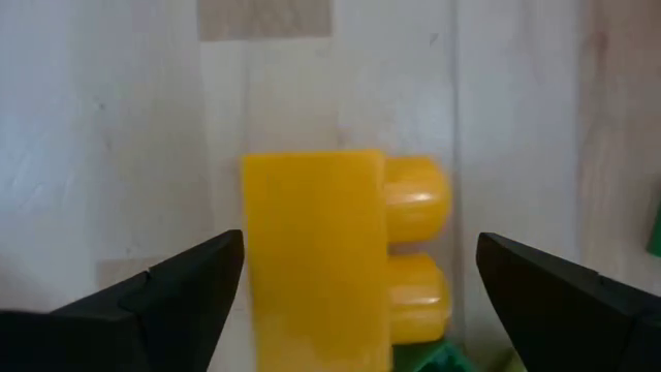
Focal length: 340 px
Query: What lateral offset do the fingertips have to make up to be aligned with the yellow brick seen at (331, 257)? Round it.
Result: left 1cm
